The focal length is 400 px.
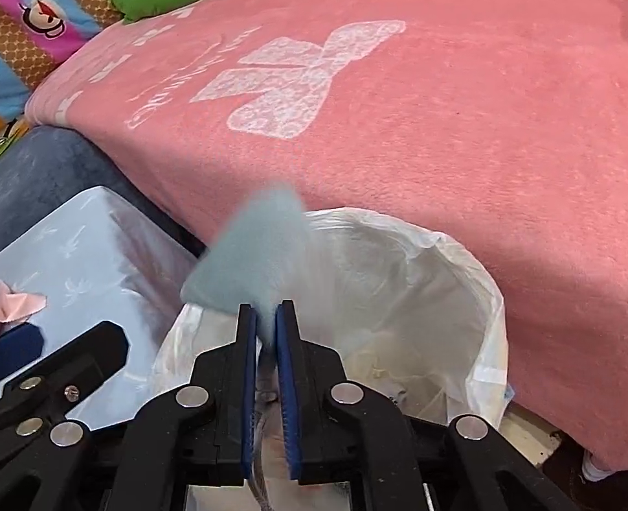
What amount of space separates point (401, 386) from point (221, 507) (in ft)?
0.888

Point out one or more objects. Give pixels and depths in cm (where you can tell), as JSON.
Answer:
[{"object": "light blue cloth pouch", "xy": [253, 256]}, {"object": "bin", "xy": [466, 278], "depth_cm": 26.4}]

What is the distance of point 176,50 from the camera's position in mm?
676

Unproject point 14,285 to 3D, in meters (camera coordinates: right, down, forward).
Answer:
(-0.400, 0.050, 0.432)

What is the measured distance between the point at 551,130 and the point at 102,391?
44.1cm

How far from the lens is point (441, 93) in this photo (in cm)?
35.5

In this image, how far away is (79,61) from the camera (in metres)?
0.894

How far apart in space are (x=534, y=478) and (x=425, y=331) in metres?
0.317

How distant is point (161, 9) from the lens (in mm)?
978

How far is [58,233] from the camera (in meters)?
0.476

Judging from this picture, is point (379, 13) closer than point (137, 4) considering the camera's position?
Yes

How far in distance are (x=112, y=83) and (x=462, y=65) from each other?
2.147ft

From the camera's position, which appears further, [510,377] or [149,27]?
[149,27]

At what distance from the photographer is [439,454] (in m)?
0.072

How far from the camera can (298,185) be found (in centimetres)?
35.2

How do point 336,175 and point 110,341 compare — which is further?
point 336,175

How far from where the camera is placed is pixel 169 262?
1.739ft

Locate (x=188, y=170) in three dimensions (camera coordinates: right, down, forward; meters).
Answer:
(-0.150, -0.101, 0.458)
